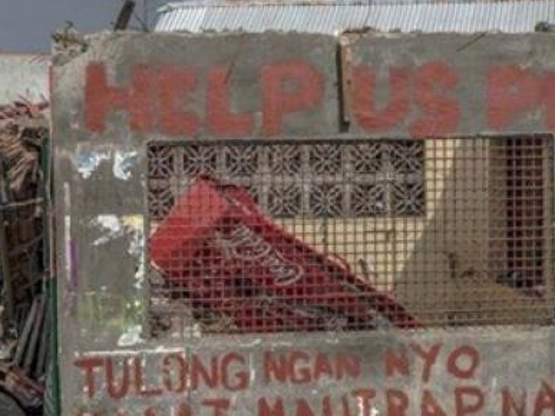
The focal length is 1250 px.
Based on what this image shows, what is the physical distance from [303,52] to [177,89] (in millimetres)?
833

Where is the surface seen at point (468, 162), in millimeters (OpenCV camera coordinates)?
(1255, -297, 8185)

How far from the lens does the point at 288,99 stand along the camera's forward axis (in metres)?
7.90

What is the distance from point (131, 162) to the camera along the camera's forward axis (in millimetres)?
7822

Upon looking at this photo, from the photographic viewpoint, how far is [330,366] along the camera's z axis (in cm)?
792

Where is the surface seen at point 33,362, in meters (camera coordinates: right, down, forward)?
(-2.09, 1.32, 10.69)

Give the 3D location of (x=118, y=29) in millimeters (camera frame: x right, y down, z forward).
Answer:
(-1051, -1179, 8258)

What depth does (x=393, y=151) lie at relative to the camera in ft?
26.9

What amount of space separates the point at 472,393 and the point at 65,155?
3.01 metres

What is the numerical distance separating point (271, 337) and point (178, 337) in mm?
592

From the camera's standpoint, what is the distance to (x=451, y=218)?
8.37m

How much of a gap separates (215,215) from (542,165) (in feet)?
7.08

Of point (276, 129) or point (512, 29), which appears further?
point (512, 29)

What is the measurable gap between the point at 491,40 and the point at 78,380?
340cm

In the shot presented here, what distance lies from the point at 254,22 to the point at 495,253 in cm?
1008

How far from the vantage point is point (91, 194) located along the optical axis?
7.82 metres

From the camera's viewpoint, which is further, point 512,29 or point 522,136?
point 512,29

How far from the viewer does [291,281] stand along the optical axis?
26.7 feet

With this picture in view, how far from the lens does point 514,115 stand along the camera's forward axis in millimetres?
8006

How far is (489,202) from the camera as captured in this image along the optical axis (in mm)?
8234

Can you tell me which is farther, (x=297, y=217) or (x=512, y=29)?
(x=512, y=29)
